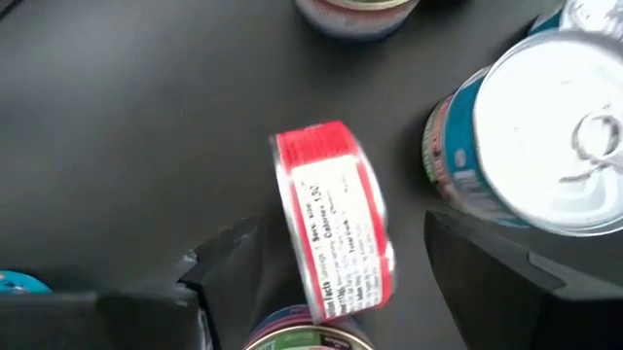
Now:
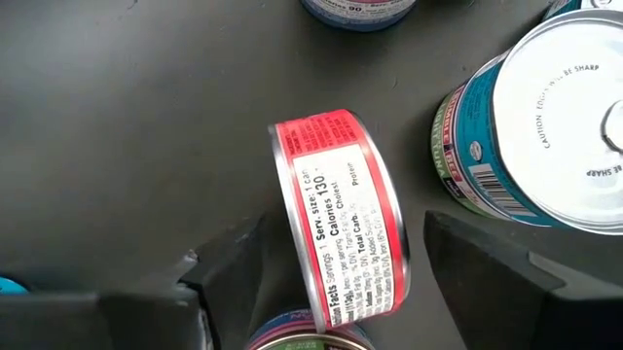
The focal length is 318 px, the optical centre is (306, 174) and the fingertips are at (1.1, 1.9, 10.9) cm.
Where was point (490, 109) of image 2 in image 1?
[472, 121]
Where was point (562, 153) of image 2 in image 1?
[537, 160]
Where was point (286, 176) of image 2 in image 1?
[285, 183]
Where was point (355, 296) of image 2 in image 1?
[347, 291]
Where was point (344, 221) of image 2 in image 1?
[337, 225]
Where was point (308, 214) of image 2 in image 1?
[304, 219]
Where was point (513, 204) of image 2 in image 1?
[491, 208]
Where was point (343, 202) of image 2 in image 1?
[335, 208]
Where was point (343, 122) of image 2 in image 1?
[336, 135]
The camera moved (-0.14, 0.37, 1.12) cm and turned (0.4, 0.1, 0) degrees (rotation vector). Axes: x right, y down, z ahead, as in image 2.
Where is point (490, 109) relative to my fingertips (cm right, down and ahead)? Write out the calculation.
Match in image 1: (472, 121)
Lens distortion: small
Corrected for the turn = (472, 121) rotated by (-0.4, -0.1, 0) degrees = (471, 123)
Shift in x = 471 − 490 = -19 px
Pixels from centre = 471 − 306 = 165 px
Depth = (focal length × move right − pixels from centre × move ahead) / shift = (318 × (-0.14) − 165 × 1.12) / (-19) = (-44.52 − 184.8) / (-19) = -229.32 / (-19) = 12.1 cm
Right of the camera = (x − centre x) × depth / focal length = (490 − 306) × 12.1 / 318 = 7.0 cm
Down from the camera = (y − centre y) × depth / focal length = (109 − 174) × 12.1 / 318 = -2.5 cm
From the fingertips = (right, down, depth) − fingertips = (7.0, -2.5, 12.1) − (1.1, 1.9, 10.9) = (5.9, -4.4, 1.2) cm
Would the fingertips close on that exact spot? no
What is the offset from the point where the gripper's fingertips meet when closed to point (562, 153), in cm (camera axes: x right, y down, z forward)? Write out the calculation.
Match in image 1: (537, 160)
Lens distortion: small
Corrected for the turn = (537, 160) rotated by (-0.4, -0.1, 0) degrees = (536, 162)
Shift in x = 536 − 562 = -26 px
Pixels from centre = 536 − 306 = 230 px
Depth = (focal length × move right − pixels from centre × move ahead) / shift = (318 × (-0.14) − 230 × 1.12) / (-26) = (-44.52 − 257.6) / (-26) = -302.12 / (-26) = 11.6 cm
Right of the camera ≈ 9.5 cm
Down from the camera ≈ -0.8 cm
From the fingertips = (right, down, depth) − fingertips = (9.5, -0.8, 11.6) − (1.1, 1.9, 10.9) = (8.4, -2.7, 0.7) cm
Would the fingertips close on that exact spot? no
